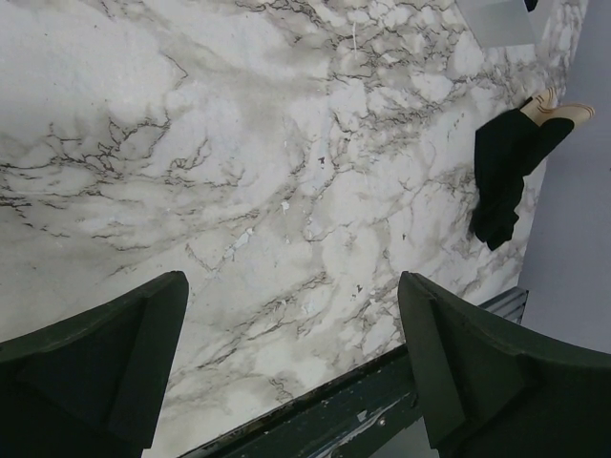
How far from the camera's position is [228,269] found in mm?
249

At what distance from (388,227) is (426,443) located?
40.8cm

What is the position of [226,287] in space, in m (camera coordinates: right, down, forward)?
(-0.055, 0.036, 0.252)

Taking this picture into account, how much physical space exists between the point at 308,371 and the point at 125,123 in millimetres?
254

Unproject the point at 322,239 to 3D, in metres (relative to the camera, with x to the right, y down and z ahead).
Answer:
(0.011, 0.005, 0.307)

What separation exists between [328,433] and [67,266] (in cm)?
31.4

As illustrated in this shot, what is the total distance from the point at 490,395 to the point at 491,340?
11mm

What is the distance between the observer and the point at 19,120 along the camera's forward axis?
156 mm

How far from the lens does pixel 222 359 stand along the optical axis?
0.27 meters

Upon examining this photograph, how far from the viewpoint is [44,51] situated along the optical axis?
15.6cm

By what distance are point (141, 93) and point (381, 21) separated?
0.20m

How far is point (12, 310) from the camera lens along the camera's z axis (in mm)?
171

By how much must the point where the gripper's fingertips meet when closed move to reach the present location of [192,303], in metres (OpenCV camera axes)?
(-0.067, 0.026, 0.087)

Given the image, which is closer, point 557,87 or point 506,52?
point 506,52

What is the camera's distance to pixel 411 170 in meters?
0.37

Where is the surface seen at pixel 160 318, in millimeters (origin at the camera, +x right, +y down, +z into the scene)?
(-48, 27, 120)

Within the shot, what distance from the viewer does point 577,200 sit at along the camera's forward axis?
2.229 ft

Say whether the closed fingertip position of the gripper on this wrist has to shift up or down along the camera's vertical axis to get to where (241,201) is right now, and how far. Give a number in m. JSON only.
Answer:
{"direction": "up", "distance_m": 0.039}

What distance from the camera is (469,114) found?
42.7 cm

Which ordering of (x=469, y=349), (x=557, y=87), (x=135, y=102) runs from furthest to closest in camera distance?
(x=557, y=87), (x=135, y=102), (x=469, y=349)

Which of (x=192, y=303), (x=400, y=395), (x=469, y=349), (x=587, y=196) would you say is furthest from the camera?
(x=587, y=196)

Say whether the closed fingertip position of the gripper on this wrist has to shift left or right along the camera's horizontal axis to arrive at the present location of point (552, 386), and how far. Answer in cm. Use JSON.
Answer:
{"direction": "right", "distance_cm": 4.4}

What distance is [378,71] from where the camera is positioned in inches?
11.92

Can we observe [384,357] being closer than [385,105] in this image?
No

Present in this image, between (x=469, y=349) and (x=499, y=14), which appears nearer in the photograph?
(x=469, y=349)

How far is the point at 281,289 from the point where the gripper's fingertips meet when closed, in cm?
14.2
